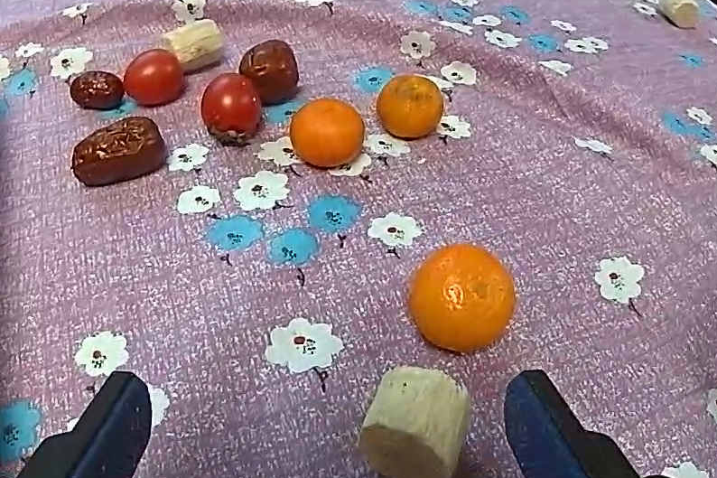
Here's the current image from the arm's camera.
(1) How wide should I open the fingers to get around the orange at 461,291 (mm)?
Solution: 36 millimeters
